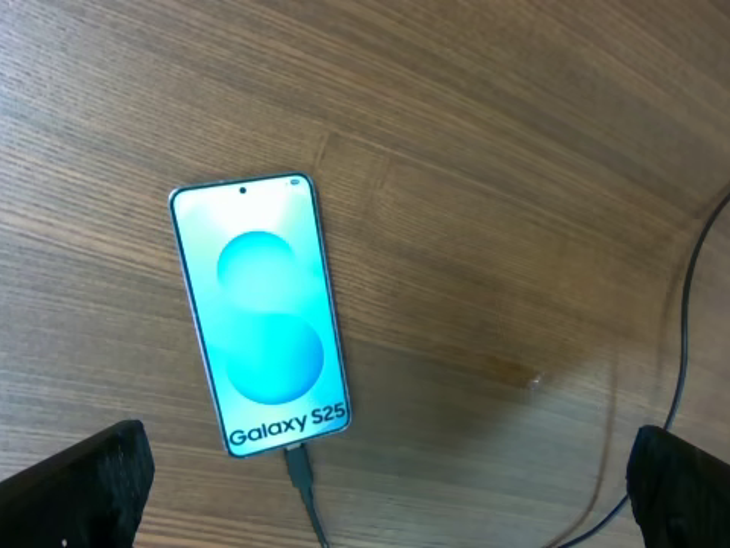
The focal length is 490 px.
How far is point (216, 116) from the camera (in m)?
0.242
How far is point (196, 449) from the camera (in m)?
0.264
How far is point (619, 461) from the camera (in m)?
0.374
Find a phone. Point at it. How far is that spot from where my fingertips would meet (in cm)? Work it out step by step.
Where the fingertips would meet: at (394, 450), depth ≈ 9.5 cm
Phone: at (248, 221), depth ≈ 24.7 cm
Ahead = object depth − fingertip depth = 24.7 − 9.5 = 15.2 cm
Right of the fingertips ≈ -7.4 cm
Down from the fingertips ≈ -6.1 cm
Total distance = √(ahead² + right² + down²) = √(15.2² + (-7.4)² + (-6.1)²) = 18.0 cm
